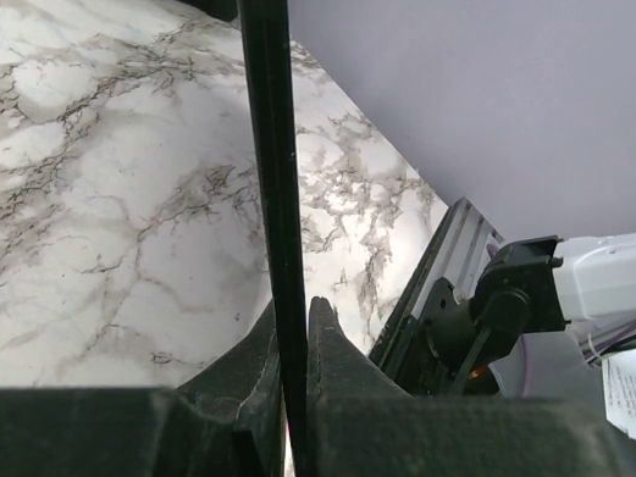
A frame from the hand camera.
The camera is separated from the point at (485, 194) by 69.7cm.
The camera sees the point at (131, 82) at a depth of 42.0cm.
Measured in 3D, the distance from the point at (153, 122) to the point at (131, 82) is 4.6cm.
